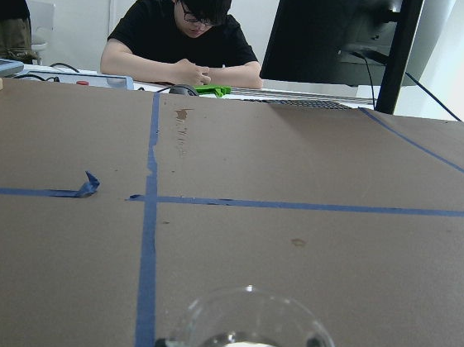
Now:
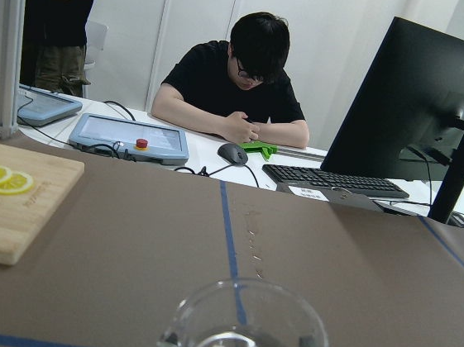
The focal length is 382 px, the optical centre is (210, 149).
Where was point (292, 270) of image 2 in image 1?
[217, 140]
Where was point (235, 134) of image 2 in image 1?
[185, 79]
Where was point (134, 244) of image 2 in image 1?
[47, 128]
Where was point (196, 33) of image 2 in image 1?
hidden
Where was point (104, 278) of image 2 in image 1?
[7, 147]
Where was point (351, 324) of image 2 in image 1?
[272, 169]
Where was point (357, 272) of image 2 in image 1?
[288, 141]
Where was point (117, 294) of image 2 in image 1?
[18, 156]
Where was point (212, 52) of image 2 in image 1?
[157, 3]
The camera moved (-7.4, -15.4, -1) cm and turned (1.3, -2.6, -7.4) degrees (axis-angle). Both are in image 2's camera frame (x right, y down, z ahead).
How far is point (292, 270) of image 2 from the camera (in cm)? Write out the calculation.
Match in image 1: (217, 140)
Lens distortion: small
Corrected for the turn = (217, 140) rotated by (-1.3, 2.6, 7.4) degrees = (235, 151)
Disparity in y = 151 - 270 = -119 px
Pixels from centre = 151 - 149 = 2 px
Depth = (focal length · move down - pixels from centre · move ahead) / disparity = (382 · (-15.4) - 2 · (-1)) / (-119) = (-5882.8 - (-2)) / (-119) = -5880.8 / (-119) = 49.4 cm
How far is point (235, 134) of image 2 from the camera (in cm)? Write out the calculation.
Match in image 1: (185, 79)
Lens distortion: small
Corrected for the turn = (185, 79) rotated by (-1.3, 2.6, 7.4) degrees = (211, 86)
Disparity in y = 86 - 134 = -48 px
Pixels from centre = 86 - 149 = -63 px
Depth = (focal length · move down - pixels from centre · move ahead) / disparity = (382 · (-15.4) - (-63) · (-1)) / (-48) = (-5882.8 - 63) / (-48) = -5945.8 / (-48) = 123.9 cm
